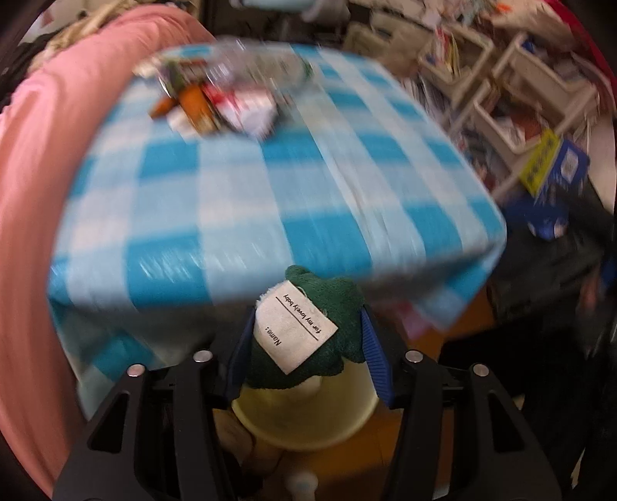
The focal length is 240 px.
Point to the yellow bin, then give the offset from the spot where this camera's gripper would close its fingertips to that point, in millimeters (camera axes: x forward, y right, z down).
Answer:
[304,420], offset (214, -4, 268)

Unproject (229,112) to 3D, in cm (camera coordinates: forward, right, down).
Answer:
(18.7, -7.2, -12.9)

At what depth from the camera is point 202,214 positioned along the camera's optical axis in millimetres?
156

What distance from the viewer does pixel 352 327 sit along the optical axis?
99 mm

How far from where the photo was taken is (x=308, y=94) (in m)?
0.274

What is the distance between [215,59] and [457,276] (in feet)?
1.265

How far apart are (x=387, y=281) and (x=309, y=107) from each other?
22.2 cm

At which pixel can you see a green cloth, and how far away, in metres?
[332, 327], 0.095 metres

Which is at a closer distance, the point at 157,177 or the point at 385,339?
the point at 385,339

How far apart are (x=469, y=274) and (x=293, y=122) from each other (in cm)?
28.6

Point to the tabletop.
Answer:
(246,200)

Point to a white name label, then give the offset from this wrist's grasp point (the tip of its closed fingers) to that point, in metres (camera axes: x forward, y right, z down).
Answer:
(295,327), offset (-0.036, -0.004, -0.003)

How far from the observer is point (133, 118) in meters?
0.187

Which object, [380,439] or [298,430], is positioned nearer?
[298,430]

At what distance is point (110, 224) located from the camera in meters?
0.133

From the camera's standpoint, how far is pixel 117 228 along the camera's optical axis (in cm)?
13.3

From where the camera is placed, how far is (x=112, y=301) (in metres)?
0.117

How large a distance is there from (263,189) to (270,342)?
0.123 m

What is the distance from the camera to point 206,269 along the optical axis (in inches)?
5.47

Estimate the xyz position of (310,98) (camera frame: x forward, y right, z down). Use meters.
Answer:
(0.267, 0.004, -0.200)

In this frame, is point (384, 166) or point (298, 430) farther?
point (298, 430)

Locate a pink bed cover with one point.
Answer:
(50, 154)
